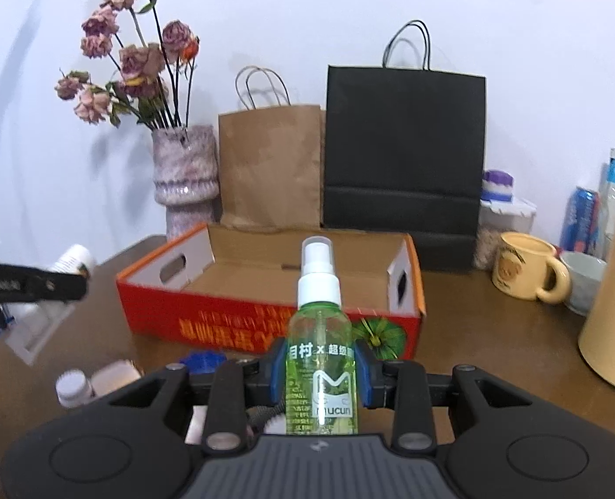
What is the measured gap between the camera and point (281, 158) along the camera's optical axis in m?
0.562

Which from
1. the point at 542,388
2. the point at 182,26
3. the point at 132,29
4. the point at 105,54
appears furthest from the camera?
the point at 132,29

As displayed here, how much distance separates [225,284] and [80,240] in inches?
27.68

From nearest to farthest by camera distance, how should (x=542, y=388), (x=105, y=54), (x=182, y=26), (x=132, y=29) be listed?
(x=542, y=388)
(x=182, y=26)
(x=105, y=54)
(x=132, y=29)

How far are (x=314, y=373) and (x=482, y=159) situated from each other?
45.6 cm

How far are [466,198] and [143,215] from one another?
0.723 meters

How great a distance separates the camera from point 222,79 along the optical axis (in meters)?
0.595

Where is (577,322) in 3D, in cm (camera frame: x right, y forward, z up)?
(38.3, 33.4, -9.7)

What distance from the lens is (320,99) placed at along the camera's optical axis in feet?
1.877

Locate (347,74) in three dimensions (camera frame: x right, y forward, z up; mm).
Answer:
(59, 454, 274)

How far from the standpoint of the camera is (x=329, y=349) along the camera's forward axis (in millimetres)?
122

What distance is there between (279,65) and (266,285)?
1.388 ft

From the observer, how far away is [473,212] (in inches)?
18.32

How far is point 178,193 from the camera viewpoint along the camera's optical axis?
1.849 ft

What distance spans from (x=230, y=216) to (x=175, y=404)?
0.585m

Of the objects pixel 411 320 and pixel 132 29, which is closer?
pixel 411 320

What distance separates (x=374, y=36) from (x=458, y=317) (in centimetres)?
50.8

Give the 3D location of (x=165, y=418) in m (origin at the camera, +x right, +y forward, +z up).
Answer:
(-0.033, 0.062, -0.038)

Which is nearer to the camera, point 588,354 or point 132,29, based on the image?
point 588,354

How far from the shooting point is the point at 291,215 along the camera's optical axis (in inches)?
22.84

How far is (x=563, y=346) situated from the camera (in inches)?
11.49

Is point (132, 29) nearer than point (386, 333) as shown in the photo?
No

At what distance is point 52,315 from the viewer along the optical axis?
0.163m
